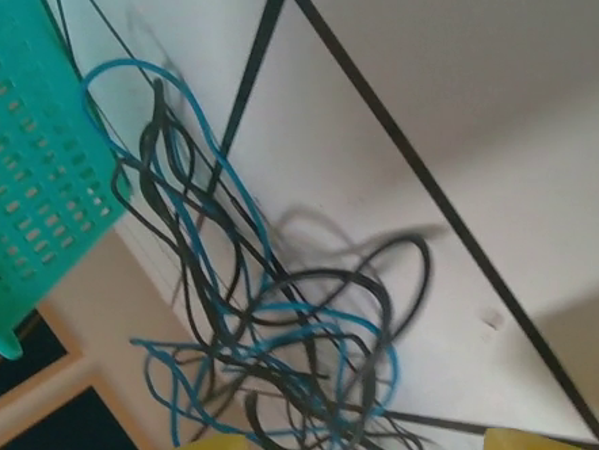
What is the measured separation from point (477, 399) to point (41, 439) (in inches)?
23.18

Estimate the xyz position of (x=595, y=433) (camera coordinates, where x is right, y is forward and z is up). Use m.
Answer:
(0.052, 0.088, -0.037)

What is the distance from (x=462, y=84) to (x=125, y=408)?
0.617m

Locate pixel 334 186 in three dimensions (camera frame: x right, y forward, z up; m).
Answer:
(0.008, 0.119, 0.008)

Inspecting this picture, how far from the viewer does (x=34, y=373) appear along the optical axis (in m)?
0.594

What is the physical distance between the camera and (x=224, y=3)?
115 millimetres

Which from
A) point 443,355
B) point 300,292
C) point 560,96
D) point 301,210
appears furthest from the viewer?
point 300,292

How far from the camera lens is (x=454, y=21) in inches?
2.66

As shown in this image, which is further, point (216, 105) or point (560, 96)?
point (216, 105)

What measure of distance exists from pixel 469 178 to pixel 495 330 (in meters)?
0.033

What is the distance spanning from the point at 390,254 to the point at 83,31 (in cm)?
17.2

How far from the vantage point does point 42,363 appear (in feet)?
1.961

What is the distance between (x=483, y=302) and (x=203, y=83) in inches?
3.75

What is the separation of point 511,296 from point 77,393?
0.607m

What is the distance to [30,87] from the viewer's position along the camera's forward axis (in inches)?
9.89

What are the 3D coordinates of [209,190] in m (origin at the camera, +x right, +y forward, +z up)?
(-0.033, 0.203, 0.012)

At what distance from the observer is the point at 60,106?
10.54 inches

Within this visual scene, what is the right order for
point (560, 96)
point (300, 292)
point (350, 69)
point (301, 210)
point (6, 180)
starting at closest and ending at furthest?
point (560, 96), point (350, 69), point (301, 210), point (300, 292), point (6, 180)

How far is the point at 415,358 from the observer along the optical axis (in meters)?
0.134

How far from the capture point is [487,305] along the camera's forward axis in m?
0.095

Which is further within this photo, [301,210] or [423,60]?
[301,210]

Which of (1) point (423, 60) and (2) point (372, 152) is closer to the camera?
(1) point (423, 60)

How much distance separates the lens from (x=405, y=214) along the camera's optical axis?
0.101 metres
